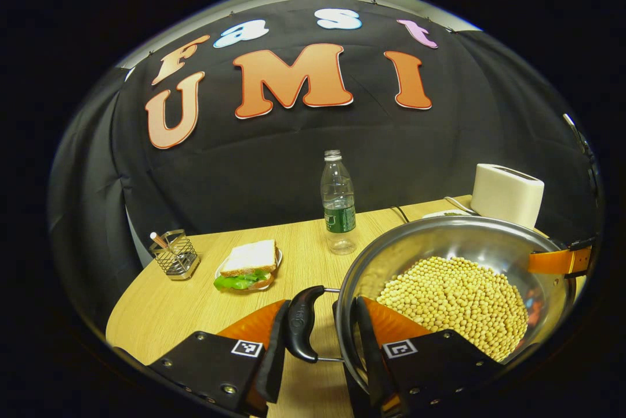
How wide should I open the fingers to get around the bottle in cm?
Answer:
approx. 5.5 cm
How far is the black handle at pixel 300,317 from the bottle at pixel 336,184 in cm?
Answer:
approx. 24.3 cm
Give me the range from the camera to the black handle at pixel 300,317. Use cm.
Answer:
approx. 10.3 cm
